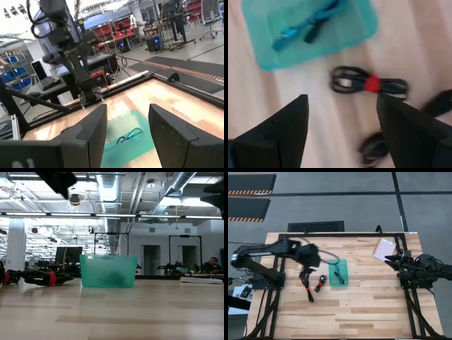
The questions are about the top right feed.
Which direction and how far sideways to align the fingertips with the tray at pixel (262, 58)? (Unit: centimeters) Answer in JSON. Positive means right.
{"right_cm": -12.7}

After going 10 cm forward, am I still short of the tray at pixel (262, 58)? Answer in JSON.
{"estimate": true}

